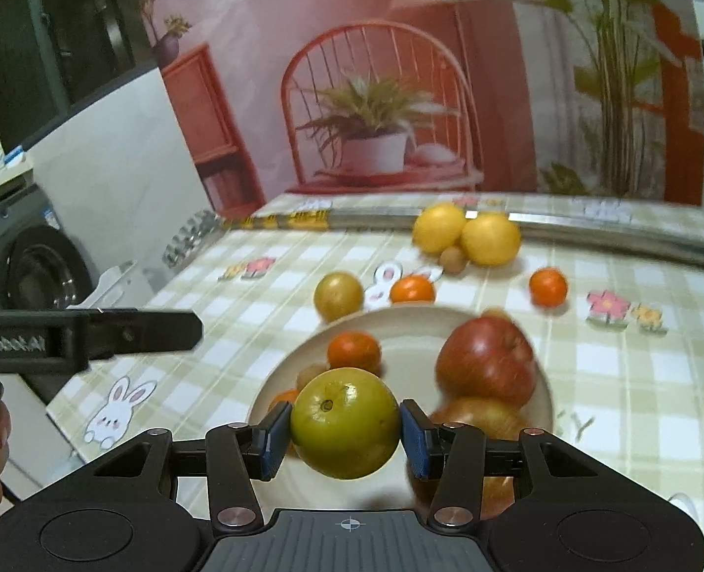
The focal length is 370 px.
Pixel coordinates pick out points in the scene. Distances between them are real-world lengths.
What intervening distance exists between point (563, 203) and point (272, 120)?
638 millimetres

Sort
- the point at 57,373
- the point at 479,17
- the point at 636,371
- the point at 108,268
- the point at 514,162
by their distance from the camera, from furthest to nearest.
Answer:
1. the point at 108,268
2. the point at 514,162
3. the point at 479,17
4. the point at 636,371
5. the point at 57,373

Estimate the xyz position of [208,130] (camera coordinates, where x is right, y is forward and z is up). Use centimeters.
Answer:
(-36.6, 84.5, 41.0)

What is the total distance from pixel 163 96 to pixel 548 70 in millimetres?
1238

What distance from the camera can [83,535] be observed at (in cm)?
3.6

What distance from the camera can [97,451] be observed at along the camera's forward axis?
10.47 inches

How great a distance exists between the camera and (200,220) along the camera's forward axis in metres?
0.711

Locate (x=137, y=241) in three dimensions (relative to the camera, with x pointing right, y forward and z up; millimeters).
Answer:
(-878, 1339, 201)

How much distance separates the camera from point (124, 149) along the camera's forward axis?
116.7cm

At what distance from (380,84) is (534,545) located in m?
0.759

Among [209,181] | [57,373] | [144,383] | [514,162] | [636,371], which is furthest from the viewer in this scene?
[209,181]

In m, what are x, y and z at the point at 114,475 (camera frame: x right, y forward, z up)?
(-0.053, 0.061, -0.041)

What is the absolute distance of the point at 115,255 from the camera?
1.335 meters

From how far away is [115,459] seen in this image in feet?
0.212

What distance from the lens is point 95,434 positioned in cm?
28.5

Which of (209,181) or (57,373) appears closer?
(57,373)

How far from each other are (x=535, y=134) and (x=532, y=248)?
1.242ft

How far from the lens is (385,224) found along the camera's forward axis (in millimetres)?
469

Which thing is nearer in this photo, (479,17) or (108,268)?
(479,17)

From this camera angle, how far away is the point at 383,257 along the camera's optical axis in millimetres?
422

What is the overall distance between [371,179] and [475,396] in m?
0.680

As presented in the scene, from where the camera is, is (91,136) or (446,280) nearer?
(446,280)

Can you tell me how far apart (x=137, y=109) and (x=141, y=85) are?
9.5 cm
